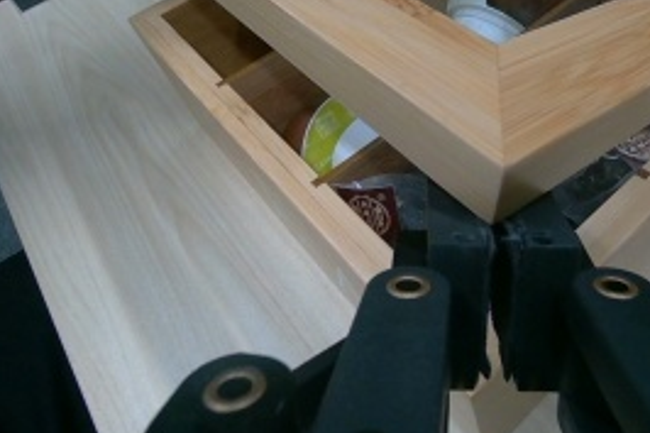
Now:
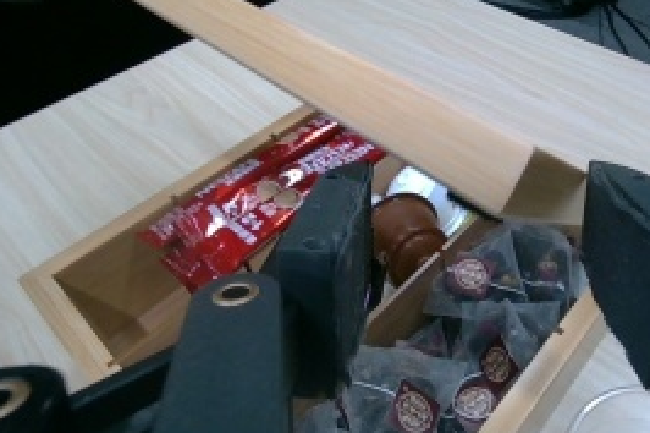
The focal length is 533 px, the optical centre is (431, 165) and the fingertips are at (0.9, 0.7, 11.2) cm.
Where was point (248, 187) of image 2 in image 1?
out of view
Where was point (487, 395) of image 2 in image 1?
out of view
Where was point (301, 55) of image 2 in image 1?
out of view
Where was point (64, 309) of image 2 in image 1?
[172, 40]
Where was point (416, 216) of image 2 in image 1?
out of view
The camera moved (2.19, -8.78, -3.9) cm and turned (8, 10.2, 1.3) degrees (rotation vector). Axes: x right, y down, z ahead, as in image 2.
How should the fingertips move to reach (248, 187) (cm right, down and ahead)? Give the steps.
In image 1: out of view, so can't triangulate
Depth by eye: about 29.9 cm
Right of the camera = (x - centre x) * depth / focal length = (248 - 431) * 29.9 / 533 = -10.3 cm
Down from the camera = (y - centre y) * depth / focal length = (187 - 165) * 29.9 / 533 = 1.2 cm
Offset = (right, down, depth) - fingertips = (-10.3, 1.2, 29.9) - (0.9, 0.7, 11.2) = (-11.2, 0.5, 18.7) cm
If I closed now, would that point be between the fingertips? no
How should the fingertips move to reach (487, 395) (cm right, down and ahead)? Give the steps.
In image 1: out of view, so can't triangulate
Depth by eye: about 24.0 cm
Right of the camera = (x - centre x) * depth / focal length = (487 - 431) * 24.0 / 533 = 2.5 cm
Down from the camera = (y - centre y) * depth / focal length = (395 - 165) * 24.0 / 533 = 10.4 cm
Offset = (right, down, depth) - fingertips = (2.5, 10.4, 24.0) - (0.9, 0.7, 11.2) = (1.6, 9.7, 12.8) cm
If I closed now, would that point be between the fingertips? no
